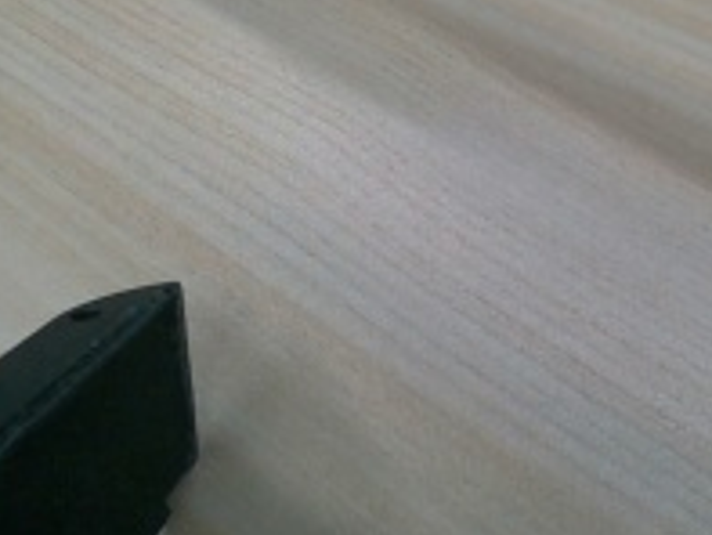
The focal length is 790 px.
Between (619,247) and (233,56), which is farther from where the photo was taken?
(233,56)

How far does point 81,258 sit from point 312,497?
4.8 cm

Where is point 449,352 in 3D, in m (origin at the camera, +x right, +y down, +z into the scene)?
(0.012, 0.011, 0.101)

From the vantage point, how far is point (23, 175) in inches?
4.91

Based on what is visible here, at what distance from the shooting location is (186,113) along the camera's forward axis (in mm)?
125

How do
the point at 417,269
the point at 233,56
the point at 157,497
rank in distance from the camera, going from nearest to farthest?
the point at 157,497
the point at 417,269
the point at 233,56

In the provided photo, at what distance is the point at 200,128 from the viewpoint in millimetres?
124

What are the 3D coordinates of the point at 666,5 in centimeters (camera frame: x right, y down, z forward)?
(5.1, -4.3, 12.1)

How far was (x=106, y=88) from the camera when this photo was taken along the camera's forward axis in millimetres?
130

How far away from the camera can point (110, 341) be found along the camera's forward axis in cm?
7.5

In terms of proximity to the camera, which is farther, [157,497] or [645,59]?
[645,59]

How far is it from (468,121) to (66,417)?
7.2 cm

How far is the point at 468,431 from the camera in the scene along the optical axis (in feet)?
0.32

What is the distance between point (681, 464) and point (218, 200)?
0.07 metres

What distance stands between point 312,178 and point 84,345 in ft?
0.16

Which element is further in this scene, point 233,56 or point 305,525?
point 233,56

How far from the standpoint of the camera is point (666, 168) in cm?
10.8

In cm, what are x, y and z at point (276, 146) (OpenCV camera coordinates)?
(-1.1, -1.8, 12.0)

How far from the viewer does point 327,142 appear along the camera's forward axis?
119mm

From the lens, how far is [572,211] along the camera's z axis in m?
0.11

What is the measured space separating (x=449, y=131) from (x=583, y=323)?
3.6 cm

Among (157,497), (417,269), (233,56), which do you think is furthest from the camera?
(233,56)
